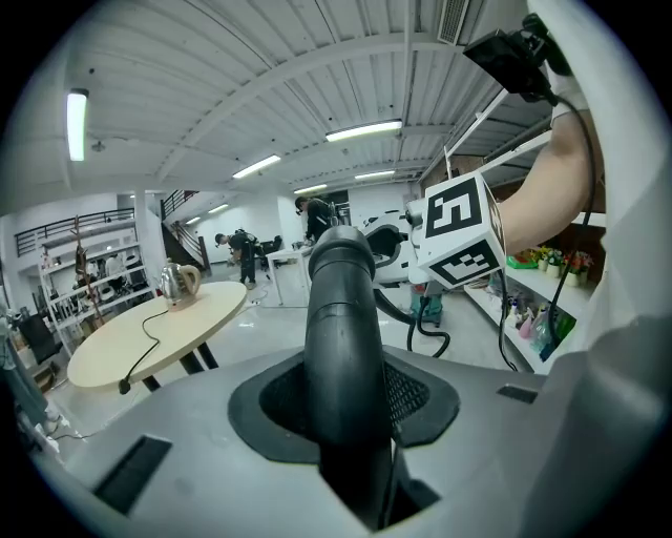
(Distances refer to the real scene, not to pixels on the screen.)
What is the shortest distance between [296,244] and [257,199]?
383.5cm

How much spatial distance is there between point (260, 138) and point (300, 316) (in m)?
3.158

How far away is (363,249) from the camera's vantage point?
0.115m

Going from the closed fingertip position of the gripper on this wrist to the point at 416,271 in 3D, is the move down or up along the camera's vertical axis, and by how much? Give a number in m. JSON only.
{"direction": "up", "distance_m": 0.049}

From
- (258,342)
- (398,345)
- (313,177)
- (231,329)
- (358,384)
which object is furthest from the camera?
(313,177)

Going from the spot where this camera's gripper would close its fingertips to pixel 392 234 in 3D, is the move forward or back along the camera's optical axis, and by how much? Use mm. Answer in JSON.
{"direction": "forward", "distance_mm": 107}

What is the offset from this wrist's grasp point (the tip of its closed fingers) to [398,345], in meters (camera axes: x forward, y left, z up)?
(1.141, -0.497, -0.616)

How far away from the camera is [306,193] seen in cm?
540.4

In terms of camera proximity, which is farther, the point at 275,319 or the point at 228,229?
the point at 228,229

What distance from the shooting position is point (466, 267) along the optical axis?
116 mm

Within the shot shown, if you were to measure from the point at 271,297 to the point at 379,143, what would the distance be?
4.051 meters

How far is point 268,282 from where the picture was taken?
11.174 ft

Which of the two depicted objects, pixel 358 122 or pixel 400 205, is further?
pixel 400 205

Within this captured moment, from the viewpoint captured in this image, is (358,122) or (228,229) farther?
(228,229)

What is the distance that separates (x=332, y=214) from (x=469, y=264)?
210.8 centimetres

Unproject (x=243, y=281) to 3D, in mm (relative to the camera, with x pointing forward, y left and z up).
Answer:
(3258, 2176, -300)

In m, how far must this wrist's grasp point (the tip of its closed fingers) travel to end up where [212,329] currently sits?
0.532

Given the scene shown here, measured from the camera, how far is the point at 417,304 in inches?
57.06

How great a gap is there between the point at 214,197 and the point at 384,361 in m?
6.694

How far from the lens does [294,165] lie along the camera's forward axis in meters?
3.826

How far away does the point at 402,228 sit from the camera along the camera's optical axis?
19.4 centimetres

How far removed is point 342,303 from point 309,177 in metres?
5.919

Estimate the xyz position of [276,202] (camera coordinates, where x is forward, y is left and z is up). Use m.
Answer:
(4.717, 2.030, 2.110)

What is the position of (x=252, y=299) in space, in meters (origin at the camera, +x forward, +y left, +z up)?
(2.531, 1.512, -0.560)

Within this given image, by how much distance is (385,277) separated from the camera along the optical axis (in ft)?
0.606

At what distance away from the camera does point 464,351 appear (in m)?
1.006

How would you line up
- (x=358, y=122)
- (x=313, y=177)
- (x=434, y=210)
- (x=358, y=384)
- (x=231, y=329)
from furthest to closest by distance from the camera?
1. (x=313, y=177)
2. (x=358, y=122)
3. (x=231, y=329)
4. (x=434, y=210)
5. (x=358, y=384)
